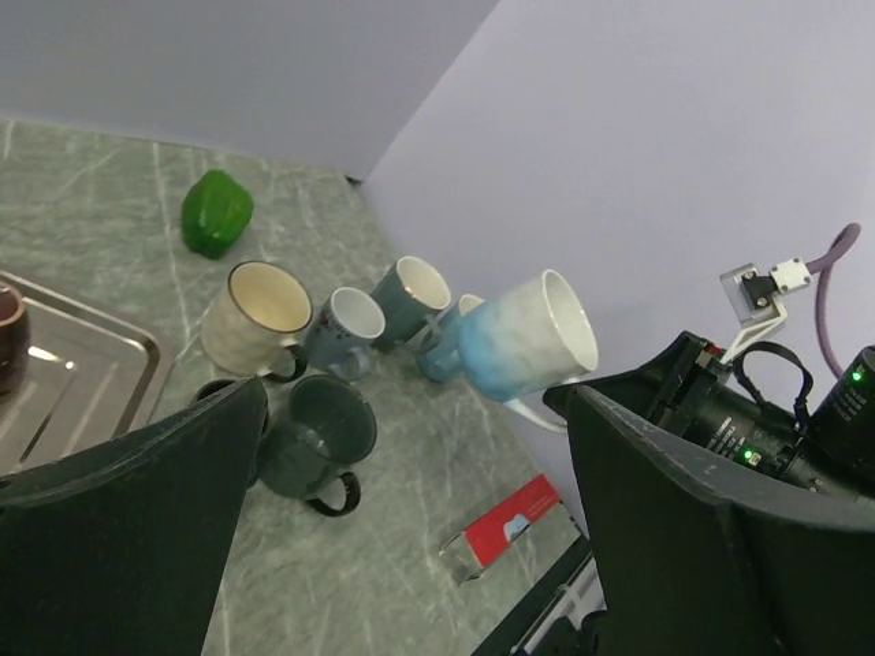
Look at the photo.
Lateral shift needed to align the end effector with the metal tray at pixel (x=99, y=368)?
Left by 28.9 cm
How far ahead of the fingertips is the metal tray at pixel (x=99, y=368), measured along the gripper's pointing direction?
18.3 cm
